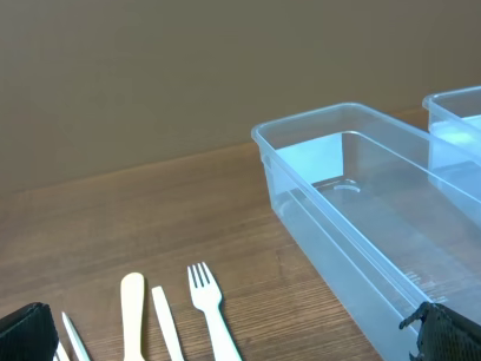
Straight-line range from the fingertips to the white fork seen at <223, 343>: 22.4 cm.
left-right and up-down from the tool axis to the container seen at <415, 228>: Right 17.9 cm; down 13.5 cm.
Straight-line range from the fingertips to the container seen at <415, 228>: 34.1 cm.
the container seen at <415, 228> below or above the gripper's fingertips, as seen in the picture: Above.
